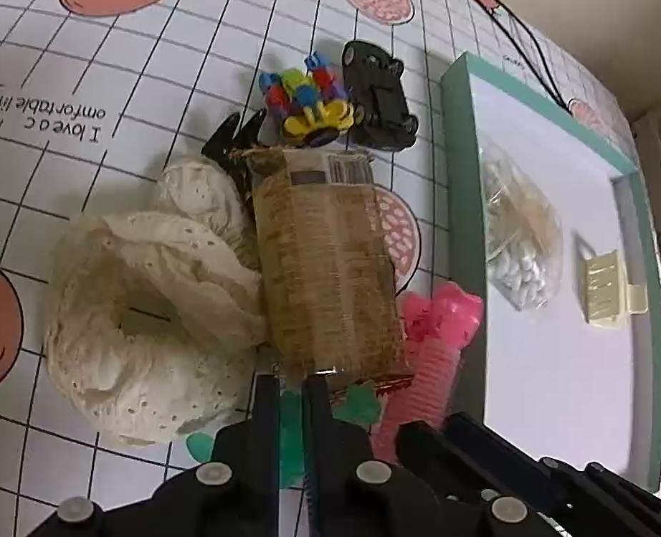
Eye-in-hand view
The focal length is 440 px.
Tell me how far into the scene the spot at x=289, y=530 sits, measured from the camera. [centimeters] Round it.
The spot at x=289, y=530 sits about 16 cm away.
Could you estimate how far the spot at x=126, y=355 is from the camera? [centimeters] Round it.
Roughly 13 cm.
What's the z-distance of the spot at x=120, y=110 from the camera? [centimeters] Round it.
Somewhere near 18 cm.
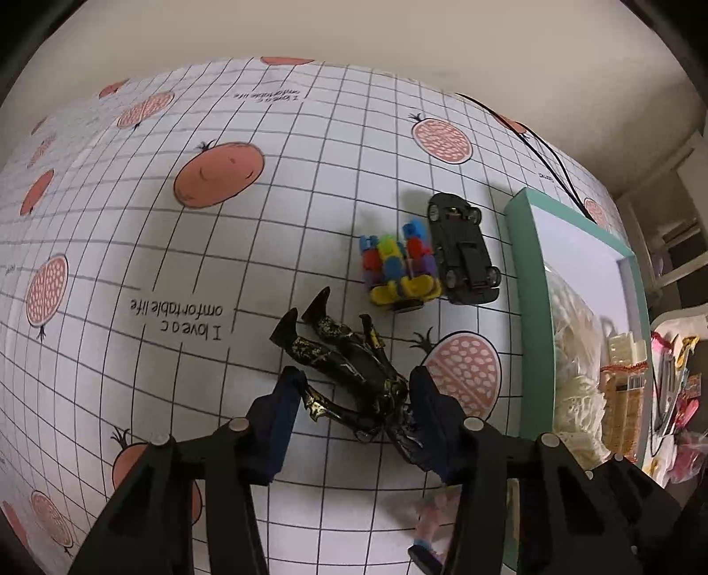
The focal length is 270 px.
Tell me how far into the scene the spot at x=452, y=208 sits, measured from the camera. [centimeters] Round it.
The spot at x=452, y=208 sits about 16 cm away.
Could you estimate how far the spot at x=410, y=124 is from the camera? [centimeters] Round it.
Roughly 21 cm.
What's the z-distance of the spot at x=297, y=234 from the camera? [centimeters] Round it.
Somewhere near 16 cm.
